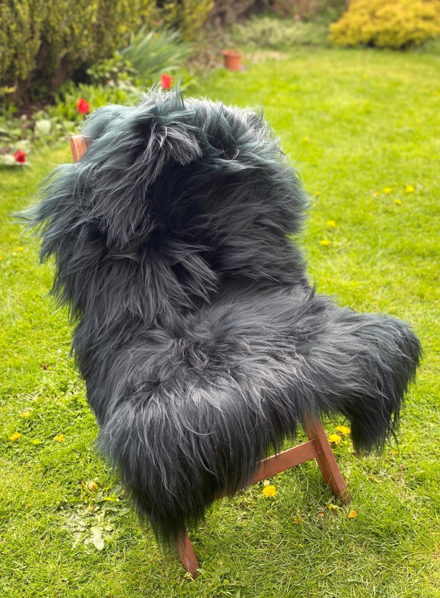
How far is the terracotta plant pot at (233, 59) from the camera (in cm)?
655.5
